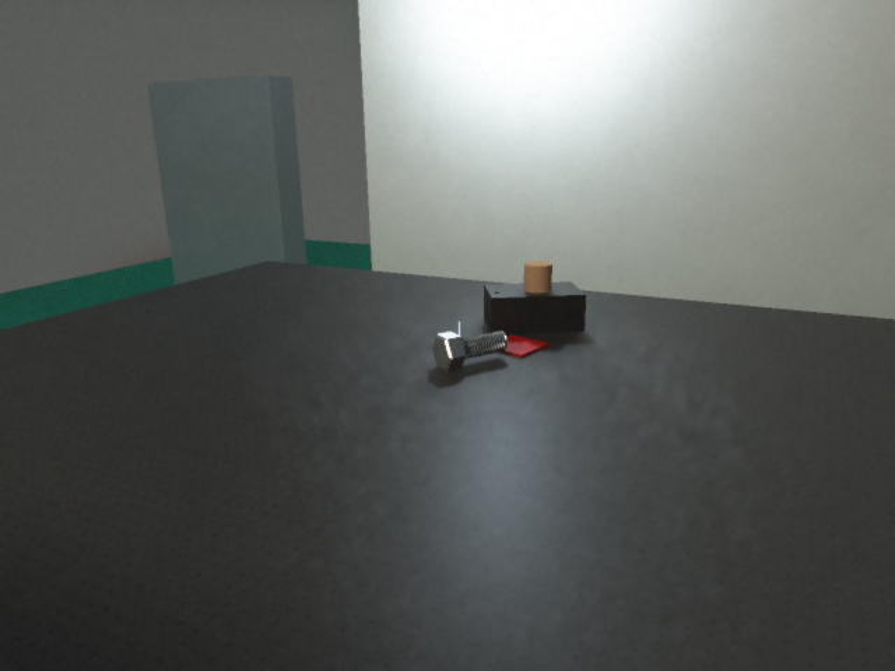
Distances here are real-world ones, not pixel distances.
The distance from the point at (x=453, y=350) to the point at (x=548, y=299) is 16 cm.
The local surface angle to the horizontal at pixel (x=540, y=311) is 90°.
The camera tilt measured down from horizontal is 17°.
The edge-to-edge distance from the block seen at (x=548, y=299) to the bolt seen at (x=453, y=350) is 6 cm.
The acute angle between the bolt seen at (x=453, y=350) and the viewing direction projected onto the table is 60°.
